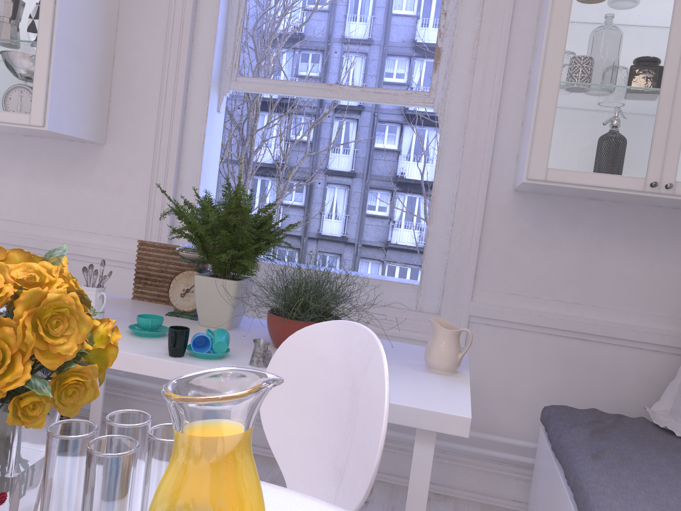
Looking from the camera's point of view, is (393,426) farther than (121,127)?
No

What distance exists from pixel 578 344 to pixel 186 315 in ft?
4.90

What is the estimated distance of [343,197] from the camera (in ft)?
19.2

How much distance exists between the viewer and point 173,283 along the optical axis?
84.2 inches

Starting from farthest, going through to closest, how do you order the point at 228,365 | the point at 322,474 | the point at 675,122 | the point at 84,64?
1. the point at 84,64
2. the point at 675,122
3. the point at 228,365
4. the point at 322,474

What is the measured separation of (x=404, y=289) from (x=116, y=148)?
144 cm

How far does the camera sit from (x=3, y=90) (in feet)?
7.59

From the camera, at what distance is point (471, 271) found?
92.8 inches

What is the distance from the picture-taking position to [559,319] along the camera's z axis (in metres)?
2.29

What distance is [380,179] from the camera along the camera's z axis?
578 centimetres

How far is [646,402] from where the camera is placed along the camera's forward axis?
225 centimetres

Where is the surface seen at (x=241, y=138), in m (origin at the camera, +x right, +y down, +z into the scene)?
(-0.74, -0.87, 4.36)

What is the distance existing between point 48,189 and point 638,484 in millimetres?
2604

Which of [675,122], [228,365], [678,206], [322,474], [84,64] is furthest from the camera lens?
[84,64]

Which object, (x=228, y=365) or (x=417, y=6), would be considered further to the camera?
(x=417, y=6)

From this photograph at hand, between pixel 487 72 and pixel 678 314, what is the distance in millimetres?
1171

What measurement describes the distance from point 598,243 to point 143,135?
197 centimetres

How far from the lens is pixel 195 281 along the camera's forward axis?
6.48ft

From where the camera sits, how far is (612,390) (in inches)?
89.6

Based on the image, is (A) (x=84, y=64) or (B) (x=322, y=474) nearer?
(B) (x=322, y=474)

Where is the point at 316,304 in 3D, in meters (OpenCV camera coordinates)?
(-0.07, 0.15, 1.75)

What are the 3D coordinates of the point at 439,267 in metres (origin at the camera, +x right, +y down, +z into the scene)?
(0.41, 0.05, 2.43)

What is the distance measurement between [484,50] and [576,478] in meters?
1.59
